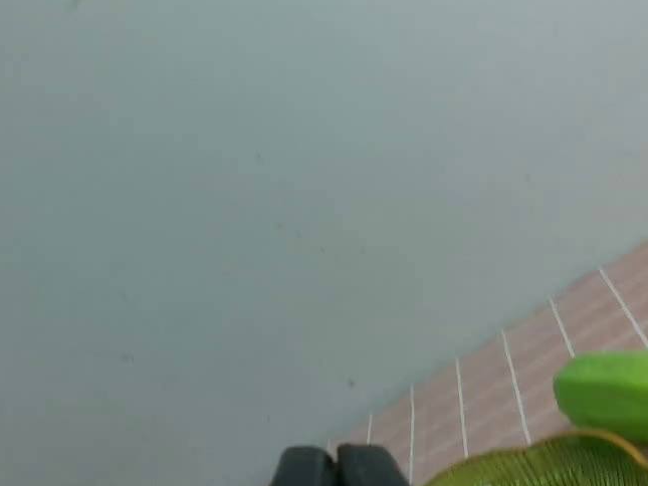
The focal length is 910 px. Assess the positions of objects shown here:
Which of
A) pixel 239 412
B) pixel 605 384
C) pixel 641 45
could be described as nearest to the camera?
pixel 605 384

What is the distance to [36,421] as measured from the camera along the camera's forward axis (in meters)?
0.846

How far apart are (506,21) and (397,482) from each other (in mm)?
640

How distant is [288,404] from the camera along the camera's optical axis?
82.6 cm

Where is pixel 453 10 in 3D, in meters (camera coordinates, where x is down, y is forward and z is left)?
(-0.175, 0.698, -0.098)

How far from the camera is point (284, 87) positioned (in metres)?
0.725

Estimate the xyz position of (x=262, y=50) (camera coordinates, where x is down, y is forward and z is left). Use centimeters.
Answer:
(-15.0, 71.7, 4.8)

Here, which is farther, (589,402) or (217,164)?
(217,164)

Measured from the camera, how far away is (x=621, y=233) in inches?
29.66

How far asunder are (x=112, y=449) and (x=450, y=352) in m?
0.331

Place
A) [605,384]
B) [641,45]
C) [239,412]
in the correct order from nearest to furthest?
1. [605,384]
2. [641,45]
3. [239,412]

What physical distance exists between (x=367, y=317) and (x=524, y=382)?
163 millimetres

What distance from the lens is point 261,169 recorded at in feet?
2.457

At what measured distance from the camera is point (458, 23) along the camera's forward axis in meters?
0.701

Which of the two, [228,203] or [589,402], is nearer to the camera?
[589,402]

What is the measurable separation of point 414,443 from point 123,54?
384mm

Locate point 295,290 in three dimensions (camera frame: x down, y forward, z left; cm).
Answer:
(4.1, 78.5, 2.4)

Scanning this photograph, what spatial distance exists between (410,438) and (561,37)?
1.087 ft

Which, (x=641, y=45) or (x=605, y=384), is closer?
(x=605, y=384)

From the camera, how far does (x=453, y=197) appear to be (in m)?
0.748

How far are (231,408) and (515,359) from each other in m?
0.267

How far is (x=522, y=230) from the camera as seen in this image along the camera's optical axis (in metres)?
0.756

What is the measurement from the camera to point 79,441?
2.794 feet
